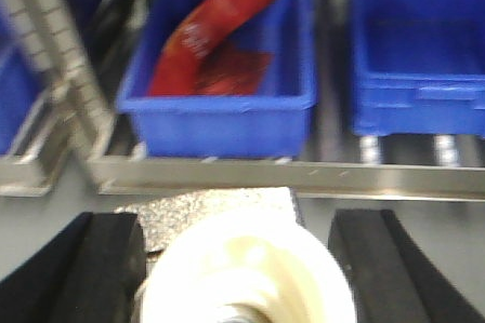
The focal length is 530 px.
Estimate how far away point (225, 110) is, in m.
0.895
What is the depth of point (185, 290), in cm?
9.7
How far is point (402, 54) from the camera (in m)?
1.136
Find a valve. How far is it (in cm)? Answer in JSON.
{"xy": [246, 296], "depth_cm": 8.7}
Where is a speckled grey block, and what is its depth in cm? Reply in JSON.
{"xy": [208, 205], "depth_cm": 11.7}
